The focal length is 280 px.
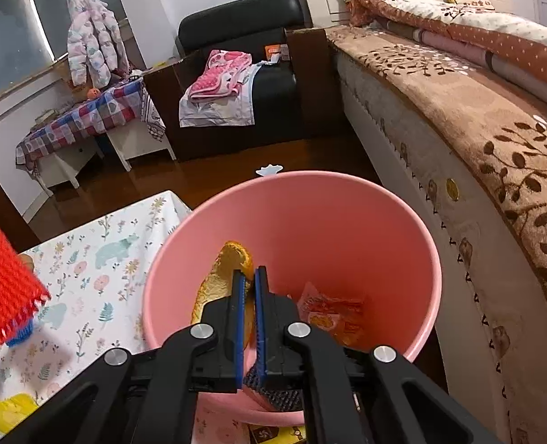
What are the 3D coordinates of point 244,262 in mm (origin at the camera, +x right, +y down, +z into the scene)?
(-13, 18, 122)

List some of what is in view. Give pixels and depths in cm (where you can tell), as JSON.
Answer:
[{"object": "bed", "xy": [494, 143]}, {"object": "pink bin", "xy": [395, 219], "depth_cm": 22.2}, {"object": "yellow wrapper", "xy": [6, 410]}]

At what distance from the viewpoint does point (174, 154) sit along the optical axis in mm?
1480

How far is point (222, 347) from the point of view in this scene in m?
0.076

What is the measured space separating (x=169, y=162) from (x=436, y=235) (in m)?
1.479

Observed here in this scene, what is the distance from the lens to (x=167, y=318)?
200 mm

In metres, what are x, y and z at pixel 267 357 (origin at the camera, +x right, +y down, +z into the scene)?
(-0.001, 0.039, 0.072)

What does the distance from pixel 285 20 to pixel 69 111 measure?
4.903ft

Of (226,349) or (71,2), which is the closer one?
(226,349)

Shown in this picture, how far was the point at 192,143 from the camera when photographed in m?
1.408

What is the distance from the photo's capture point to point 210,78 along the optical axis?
1147 millimetres

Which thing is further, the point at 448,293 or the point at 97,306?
the point at 448,293

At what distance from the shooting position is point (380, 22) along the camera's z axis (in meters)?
1.061

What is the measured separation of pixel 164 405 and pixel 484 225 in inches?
16.30

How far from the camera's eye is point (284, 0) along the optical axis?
4.299 feet

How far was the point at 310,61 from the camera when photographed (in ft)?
3.575

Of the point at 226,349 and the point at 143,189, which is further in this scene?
the point at 143,189

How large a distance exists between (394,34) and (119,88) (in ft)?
4.647
